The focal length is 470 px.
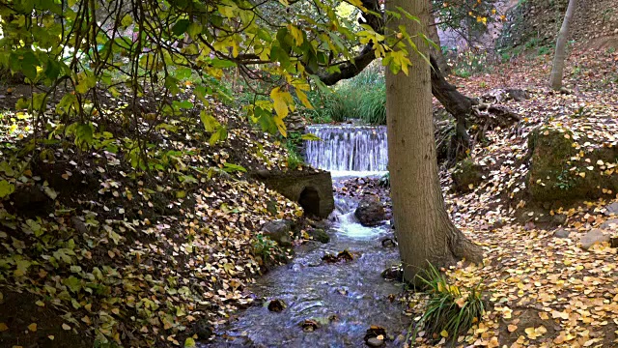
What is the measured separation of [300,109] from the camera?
42.1 ft

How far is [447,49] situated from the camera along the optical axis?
57.4 ft

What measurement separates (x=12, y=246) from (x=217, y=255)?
2.24 m

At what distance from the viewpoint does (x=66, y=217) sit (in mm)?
4246

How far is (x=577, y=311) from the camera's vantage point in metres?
3.34

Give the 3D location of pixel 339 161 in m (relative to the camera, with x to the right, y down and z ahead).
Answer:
(0.75, -0.30, 11.56)

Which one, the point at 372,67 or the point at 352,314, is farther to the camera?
the point at 372,67

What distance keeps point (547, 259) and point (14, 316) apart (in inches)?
168

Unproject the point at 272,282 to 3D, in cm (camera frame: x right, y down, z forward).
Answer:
(-42, 127, 546)

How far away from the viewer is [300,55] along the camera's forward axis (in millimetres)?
1922

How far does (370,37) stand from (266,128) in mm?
561

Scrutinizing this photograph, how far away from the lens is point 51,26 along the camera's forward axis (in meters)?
2.51

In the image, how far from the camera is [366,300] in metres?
4.98

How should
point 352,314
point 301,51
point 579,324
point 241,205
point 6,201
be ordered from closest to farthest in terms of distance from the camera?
point 301,51 < point 579,324 < point 6,201 < point 352,314 < point 241,205

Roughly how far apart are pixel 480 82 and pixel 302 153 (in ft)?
21.2

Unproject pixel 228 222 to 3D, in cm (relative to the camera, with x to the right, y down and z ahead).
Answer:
(-106, 64, 614)

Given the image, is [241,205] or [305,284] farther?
[241,205]

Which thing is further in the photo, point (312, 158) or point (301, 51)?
point (312, 158)

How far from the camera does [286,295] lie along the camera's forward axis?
5121 millimetres

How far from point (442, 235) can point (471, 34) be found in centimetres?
1567

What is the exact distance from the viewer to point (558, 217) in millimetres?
5371

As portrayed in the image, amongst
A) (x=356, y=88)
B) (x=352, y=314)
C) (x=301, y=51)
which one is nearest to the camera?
(x=301, y=51)

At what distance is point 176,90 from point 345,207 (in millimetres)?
6836
